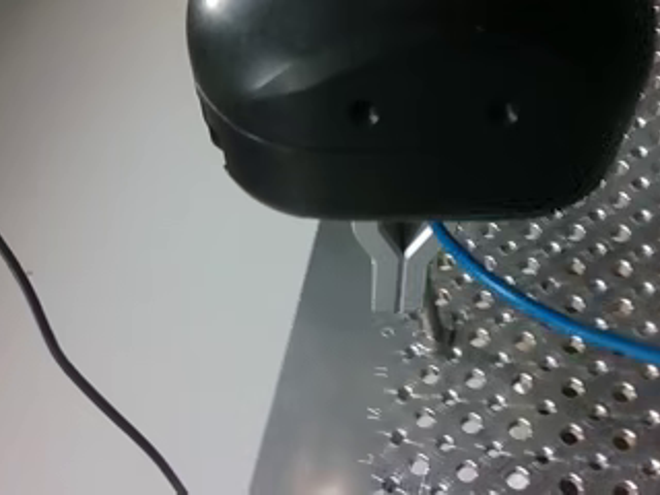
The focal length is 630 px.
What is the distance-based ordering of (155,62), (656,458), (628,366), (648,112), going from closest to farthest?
1. (656,458)
2. (628,366)
3. (648,112)
4. (155,62)

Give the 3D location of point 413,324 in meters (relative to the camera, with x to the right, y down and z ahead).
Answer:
(0.040, 0.037, 0.295)

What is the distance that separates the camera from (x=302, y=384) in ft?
0.962

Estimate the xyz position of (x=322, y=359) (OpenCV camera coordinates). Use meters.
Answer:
(-0.003, 0.054, 0.298)

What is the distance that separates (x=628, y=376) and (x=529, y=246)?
3.00 inches

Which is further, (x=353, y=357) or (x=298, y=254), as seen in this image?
(x=298, y=254)

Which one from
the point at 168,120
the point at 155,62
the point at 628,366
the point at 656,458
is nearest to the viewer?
the point at 656,458

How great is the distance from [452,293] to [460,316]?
0.012 meters

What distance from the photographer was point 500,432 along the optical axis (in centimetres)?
25.8

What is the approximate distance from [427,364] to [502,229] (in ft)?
0.263

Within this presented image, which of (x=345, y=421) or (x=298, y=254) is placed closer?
(x=345, y=421)

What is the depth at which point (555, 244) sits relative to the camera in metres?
0.300

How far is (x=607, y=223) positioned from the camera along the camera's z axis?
0.299 metres

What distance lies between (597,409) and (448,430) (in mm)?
62

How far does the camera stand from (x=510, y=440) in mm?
255

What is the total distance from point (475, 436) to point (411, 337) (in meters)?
0.054

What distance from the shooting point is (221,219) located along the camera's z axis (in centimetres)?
38.8

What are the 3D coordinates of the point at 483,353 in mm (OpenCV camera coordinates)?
(69, 48, 279)

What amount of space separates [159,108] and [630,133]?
314 mm

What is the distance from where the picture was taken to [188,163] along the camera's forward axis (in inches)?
16.63

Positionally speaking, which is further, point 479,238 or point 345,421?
point 479,238

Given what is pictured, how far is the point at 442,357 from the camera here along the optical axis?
282mm

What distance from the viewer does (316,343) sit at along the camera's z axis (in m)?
0.303
